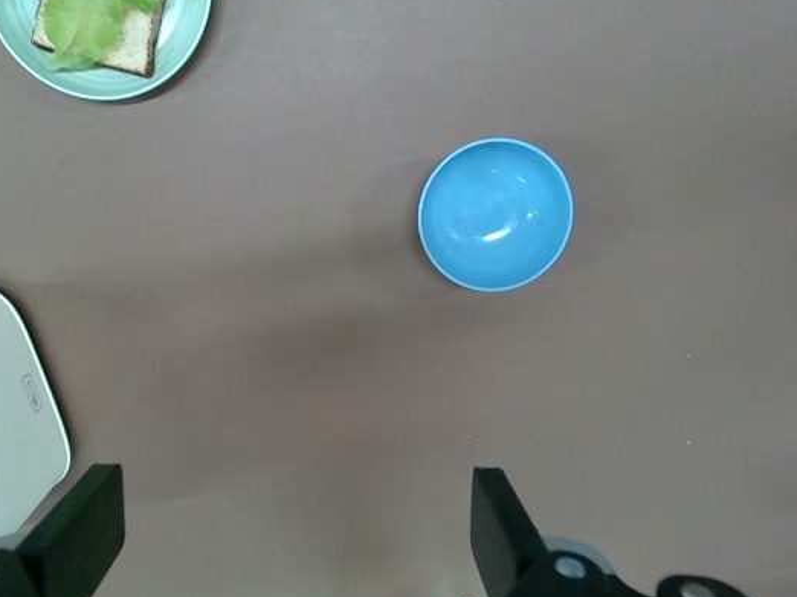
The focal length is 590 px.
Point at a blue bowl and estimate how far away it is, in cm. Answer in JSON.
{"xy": [496, 203], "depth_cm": 54.8}
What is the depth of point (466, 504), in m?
0.64
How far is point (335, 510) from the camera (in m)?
0.64
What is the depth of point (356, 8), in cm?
52.0
